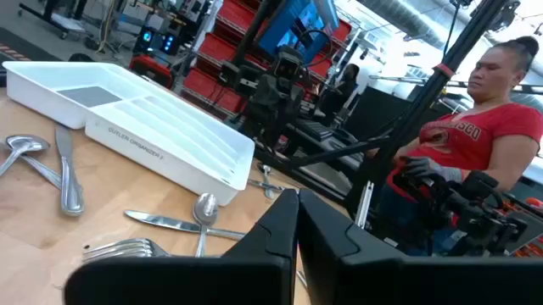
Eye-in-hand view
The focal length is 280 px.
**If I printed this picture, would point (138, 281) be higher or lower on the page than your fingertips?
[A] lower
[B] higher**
[A]

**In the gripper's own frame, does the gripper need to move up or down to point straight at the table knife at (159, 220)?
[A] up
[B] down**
[B]

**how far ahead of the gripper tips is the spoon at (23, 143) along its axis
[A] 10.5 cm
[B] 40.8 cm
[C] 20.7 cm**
[C]

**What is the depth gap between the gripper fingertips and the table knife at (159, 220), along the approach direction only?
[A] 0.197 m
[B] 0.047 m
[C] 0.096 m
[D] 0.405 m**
[A]

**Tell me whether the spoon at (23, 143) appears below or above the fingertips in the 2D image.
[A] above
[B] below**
[A]

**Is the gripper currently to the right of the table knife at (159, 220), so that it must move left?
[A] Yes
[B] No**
[A]

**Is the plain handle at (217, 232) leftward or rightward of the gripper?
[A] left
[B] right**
[A]

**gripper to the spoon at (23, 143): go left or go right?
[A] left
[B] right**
[A]

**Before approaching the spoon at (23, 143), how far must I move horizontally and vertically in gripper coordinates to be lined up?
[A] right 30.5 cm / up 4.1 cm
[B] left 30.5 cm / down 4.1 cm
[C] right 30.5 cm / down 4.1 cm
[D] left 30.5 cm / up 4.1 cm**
[B]

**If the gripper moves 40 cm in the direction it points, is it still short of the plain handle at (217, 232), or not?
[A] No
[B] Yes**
[A]

